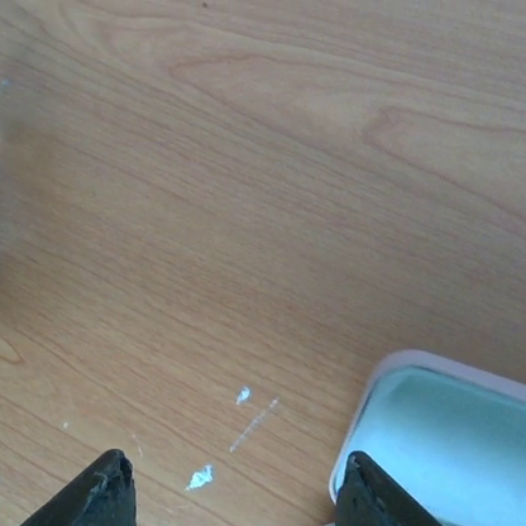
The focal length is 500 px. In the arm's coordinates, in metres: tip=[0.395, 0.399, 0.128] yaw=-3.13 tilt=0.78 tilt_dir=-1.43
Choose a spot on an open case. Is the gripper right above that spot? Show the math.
Open case: at (481, 443)
Going straight down, the gripper lands at: (272, 457)
Gap right in the image ≈ 0.073 m
Gap up in the image ≈ 0.005 m
Image right, in the arm's axes = (cos(yaw), sin(yaw)) = (cos(-3.13), sin(-3.13)) = (-1.000, -0.012)
Image up, in the arm's axes = (-sin(yaw), cos(yaw)) = (0.012, -1.000)
Move = gap right · image right + gap up · image up = 0.073 · (-1.000, -0.012) + 0.005 · (0.012, -1.000) = (-0.073, -0.006) m
Goal = tip + move = (0.395, 0.399) + (-0.073, -0.006) = (0.322, 0.393) m
Length of the move = √((-0.073)² + (-0.006)²) = 0.073 m
Lined up (within 0.02 m)? 0.073 ≥ 0.02, so no
